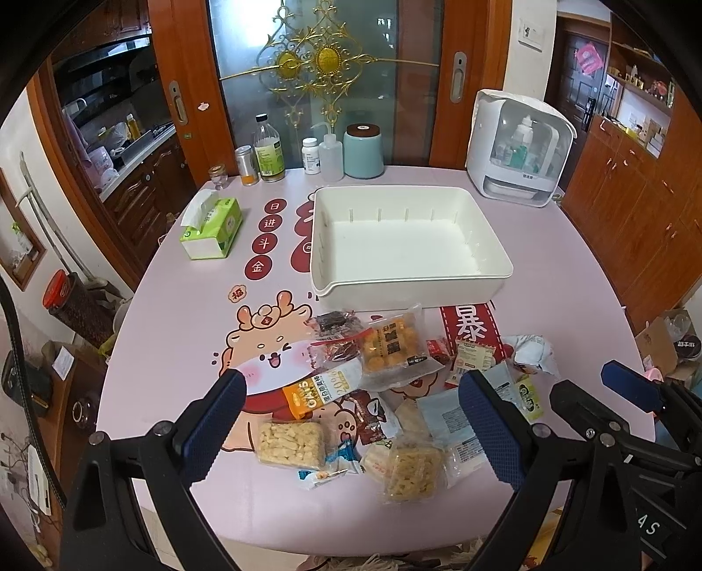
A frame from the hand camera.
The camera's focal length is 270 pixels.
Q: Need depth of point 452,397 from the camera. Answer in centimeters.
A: 31.9 centimeters
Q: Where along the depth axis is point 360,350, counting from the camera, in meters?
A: 0.353 meters
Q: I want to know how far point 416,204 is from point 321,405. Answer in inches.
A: 17.0 inches
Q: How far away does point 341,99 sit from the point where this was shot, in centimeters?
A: 59.9 centimeters
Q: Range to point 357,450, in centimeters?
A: 31.0 centimeters
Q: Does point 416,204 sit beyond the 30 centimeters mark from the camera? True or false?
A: true
